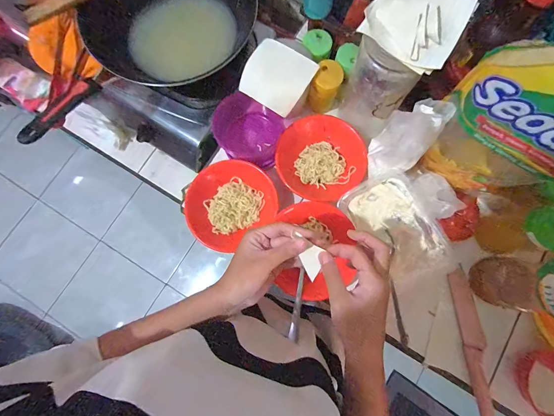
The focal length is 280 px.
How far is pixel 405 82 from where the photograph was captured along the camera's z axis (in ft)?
1.14

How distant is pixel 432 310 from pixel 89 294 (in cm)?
155.4

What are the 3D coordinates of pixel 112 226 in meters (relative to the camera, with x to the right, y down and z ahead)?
(-0.818, 0.092, 1.413)

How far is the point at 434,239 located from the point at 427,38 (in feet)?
0.95

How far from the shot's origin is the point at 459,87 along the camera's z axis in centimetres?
31.3

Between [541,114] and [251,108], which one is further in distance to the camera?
[251,108]

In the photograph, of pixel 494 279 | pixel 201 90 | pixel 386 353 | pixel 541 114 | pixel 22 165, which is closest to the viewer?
pixel 541 114

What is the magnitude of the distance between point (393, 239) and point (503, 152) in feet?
0.62

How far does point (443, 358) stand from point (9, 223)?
1932mm

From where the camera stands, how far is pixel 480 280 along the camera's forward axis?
454 millimetres

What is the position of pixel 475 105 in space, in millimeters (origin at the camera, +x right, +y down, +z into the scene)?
(222, -114, 303)

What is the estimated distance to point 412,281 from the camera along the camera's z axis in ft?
1.47

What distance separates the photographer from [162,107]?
62.8cm

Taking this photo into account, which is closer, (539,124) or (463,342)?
(539,124)

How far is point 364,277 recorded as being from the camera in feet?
0.93

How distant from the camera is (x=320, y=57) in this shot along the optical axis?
44.3 cm

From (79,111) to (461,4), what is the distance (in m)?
0.73

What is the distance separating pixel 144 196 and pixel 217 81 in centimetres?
98.0

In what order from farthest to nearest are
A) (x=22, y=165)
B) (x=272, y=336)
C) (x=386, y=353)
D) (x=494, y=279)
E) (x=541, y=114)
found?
(x=22, y=165), (x=386, y=353), (x=494, y=279), (x=272, y=336), (x=541, y=114)

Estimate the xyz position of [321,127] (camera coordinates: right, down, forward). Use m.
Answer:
(0.079, -0.141, 0.480)

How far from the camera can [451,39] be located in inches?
11.55

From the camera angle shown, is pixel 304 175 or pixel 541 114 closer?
pixel 541 114

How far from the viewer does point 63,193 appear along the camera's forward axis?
1.51 metres
